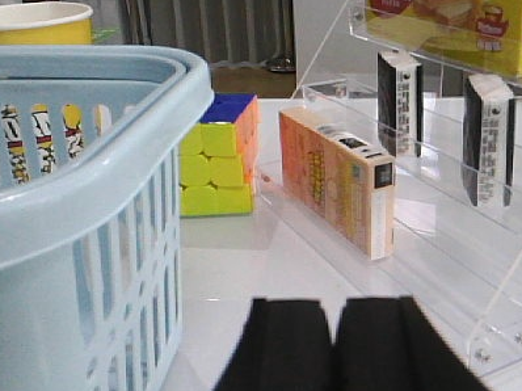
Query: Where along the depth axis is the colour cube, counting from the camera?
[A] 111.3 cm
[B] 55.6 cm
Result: B
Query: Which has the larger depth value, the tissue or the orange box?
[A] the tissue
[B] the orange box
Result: B
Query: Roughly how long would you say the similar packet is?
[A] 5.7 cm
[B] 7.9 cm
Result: B
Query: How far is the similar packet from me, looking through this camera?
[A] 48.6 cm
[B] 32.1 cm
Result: A
